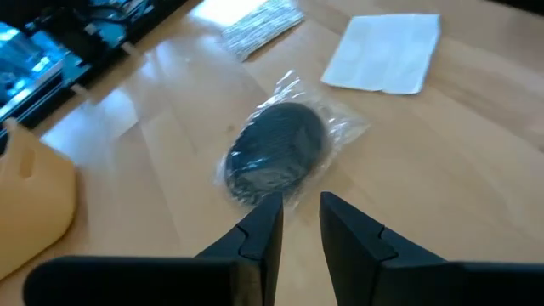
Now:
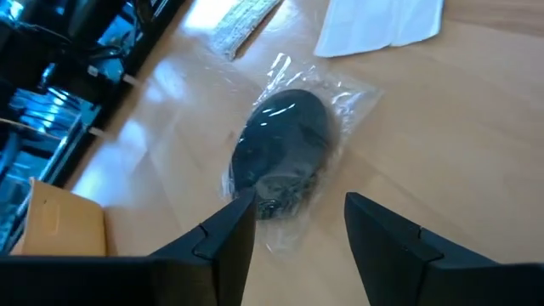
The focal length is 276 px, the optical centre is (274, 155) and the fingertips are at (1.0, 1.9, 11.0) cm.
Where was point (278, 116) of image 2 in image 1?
[281, 122]
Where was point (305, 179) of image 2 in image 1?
[297, 179]
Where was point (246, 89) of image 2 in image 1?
[253, 92]
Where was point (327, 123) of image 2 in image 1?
[321, 138]
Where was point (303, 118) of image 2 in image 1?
[303, 129]
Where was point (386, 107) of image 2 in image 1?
[370, 137]
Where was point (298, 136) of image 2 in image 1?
[296, 142]
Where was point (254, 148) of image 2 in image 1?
[256, 144]
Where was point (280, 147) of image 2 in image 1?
[279, 148]
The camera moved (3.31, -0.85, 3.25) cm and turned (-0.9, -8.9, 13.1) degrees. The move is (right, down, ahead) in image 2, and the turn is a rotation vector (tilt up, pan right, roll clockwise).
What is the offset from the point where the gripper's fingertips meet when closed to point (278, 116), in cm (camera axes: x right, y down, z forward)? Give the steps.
In image 1: (281, 122)
Lens distortion: small
Corrected for the turn = (281, 122) rotated by (0.9, 8.9, -13.1) degrees = (316, 111)
Disparity in x = 316 − 278 = 38 px
Pixels from centre = 316 − 274 = 42 px
Depth = (focal length × move right − pixels from centre × move ahead) ÷ disparity = (276 × 3.31 − 42 × 3.25) ÷ 38 = (913.56 − 136.5) ÷ 38 = 777.06 ÷ 38 = 20.4 cm
Right of the camera = (x − centre x) × depth ÷ focal length = (278 − 274) × 20.4 ÷ 276 = 0.3 cm
Down from the camera = (y − centre y) × depth ÷ focal length = (116 − 155) × 20.4 ÷ 276 = -2.9 cm
From the fingertips = (right, down, depth) − fingertips = (0.3, -2.9, 20.4) − (1.0, 1.9, 11.0) = (-0.7, -4.8, 9.4) cm
Would the fingertips close on that exact spot? no
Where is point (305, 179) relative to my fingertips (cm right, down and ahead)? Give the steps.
In image 1: (297, 179)
Lens distortion: small
Corrected for the turn = (297, 179) rotated by (0.9, 8.9, -13.1) degrees = (345, 164)
Disparity in x = 345 − 305 = 40 px
Pixels from centre = 345 − 274 = 71 px
Depth = (focal length × move right − pixels from centre × move ahead) ÷ disparity = (276 × 3.31 − 71 × 3.25) ÷ 40 = (913.56 − 230.75) ÷ 40 = 682.81 ÷ 40 = 17.1 cm
Right of the camera = (x − centre x) × depth ÷ focal length = (305 − 274) × 17.1 ÷ 276 = 1.9 cm
Down from the camera = (y − centre y) × depth ÷ focal length = (179 − 155) × 17.1 ÷ 276 = 1.5 cm
From the fingertips = (right, down, depth) − fingertips = (1.9, 1.5, 17.1) − (1.0, 1.9, 11.0) = (0.9, -0.4, 6.1) cm
Would the fingertips close on that exact spot? no
